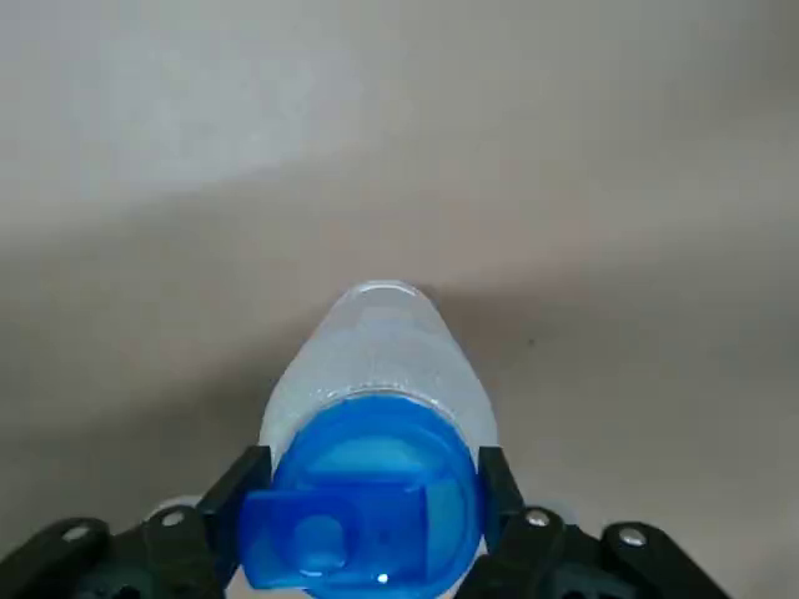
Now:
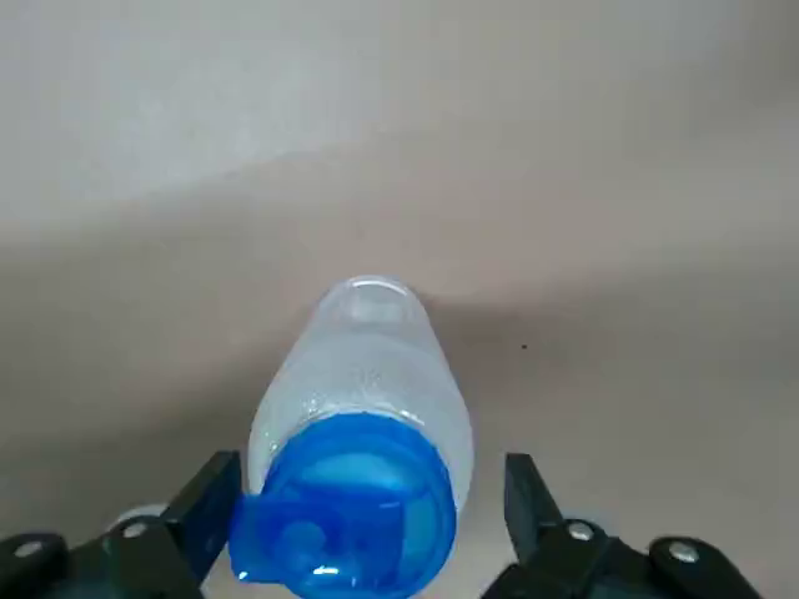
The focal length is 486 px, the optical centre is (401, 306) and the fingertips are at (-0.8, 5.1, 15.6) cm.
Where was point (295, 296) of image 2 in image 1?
[303, 294]
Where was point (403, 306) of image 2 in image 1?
[411, 301]
